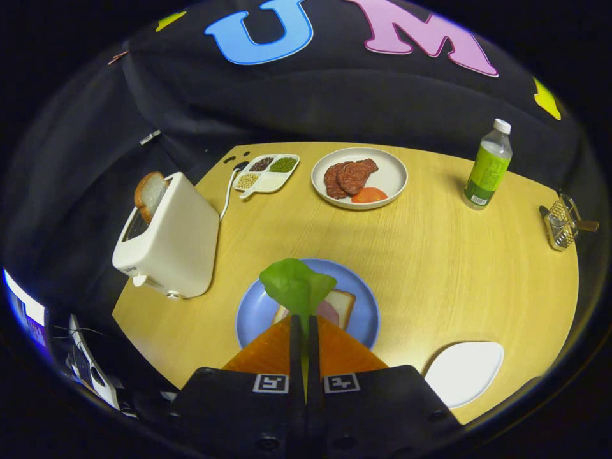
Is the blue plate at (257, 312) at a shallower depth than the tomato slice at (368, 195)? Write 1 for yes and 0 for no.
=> 1
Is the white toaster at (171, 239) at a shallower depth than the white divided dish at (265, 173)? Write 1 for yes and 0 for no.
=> 1
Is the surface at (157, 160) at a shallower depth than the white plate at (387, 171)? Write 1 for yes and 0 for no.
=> 0
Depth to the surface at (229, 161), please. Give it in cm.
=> The surface at (229, 161) sits about 64.4 centimetres away.
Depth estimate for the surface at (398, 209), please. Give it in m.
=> 0.367 metres, roughly.
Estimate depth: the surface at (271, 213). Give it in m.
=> Roughly 0.429 metres.
